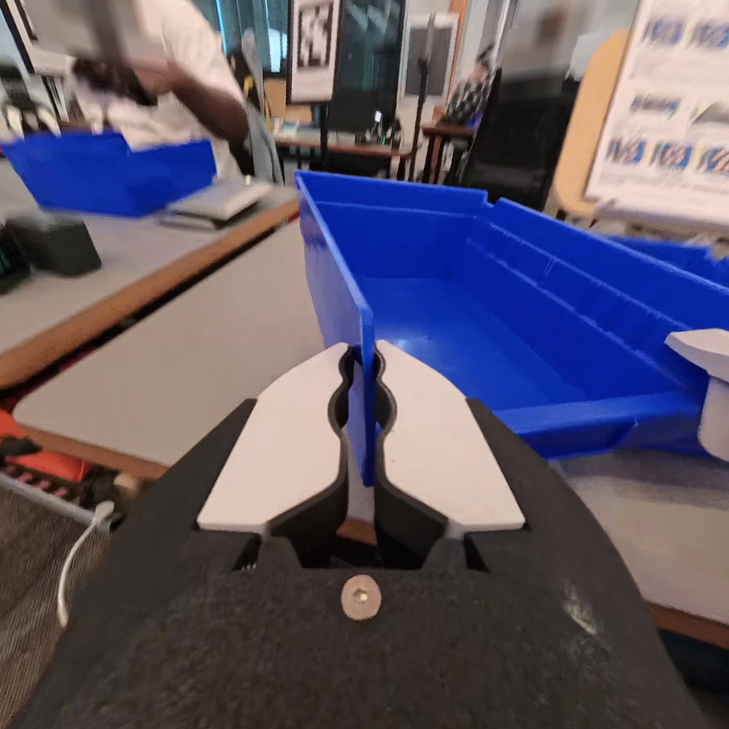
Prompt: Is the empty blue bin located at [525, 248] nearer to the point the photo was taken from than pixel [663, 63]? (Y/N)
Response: Y

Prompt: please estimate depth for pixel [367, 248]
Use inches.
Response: 14.1 inches

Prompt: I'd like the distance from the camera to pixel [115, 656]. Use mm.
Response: 43 millimeters

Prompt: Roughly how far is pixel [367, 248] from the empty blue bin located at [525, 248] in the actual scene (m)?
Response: 0.157 meters

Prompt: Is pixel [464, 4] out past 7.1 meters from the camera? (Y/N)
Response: N

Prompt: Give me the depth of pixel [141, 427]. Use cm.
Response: 27.1 centimeters

